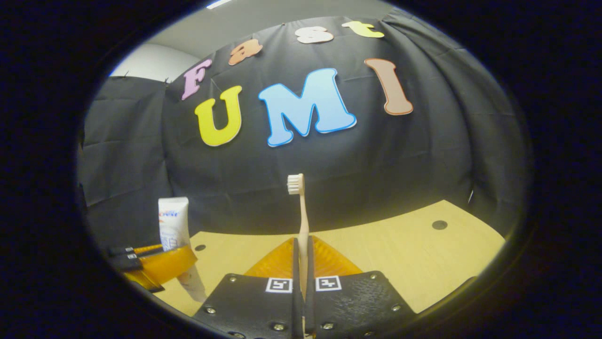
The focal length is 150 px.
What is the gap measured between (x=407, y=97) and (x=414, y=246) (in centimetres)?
59.8

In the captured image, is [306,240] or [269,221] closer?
[306,240]

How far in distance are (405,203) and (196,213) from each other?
108.8 centimetres

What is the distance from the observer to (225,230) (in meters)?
0.724

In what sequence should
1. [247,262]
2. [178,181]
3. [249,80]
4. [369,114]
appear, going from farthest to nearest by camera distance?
[178,181] → [249,80] → [369,114] → [247,262]

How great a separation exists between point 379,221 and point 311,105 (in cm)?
53.7

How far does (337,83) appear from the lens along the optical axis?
1.560 ft

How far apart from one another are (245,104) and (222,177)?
0.407m

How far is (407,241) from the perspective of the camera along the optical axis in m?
0.292

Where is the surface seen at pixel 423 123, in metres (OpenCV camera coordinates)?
(0.495, -0.232, 0.425)

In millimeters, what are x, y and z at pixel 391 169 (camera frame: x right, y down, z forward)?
(339, -17, 498)

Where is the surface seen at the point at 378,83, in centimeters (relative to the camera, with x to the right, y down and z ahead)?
(30.2, -40.1, 43.4)

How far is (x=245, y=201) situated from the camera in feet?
2.150

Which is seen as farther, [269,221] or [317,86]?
[269,221]

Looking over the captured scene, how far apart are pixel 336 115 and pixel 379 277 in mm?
546

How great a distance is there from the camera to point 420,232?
29.9 cm

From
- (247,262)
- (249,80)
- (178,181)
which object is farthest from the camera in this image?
(178,181)

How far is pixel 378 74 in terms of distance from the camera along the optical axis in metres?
0.423

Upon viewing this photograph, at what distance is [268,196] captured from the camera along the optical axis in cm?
62.5

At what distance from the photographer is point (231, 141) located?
0.628 meters

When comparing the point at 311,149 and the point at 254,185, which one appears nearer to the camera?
the point at 311,149

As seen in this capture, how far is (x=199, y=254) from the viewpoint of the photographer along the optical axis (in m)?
0.371

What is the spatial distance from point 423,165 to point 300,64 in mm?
710
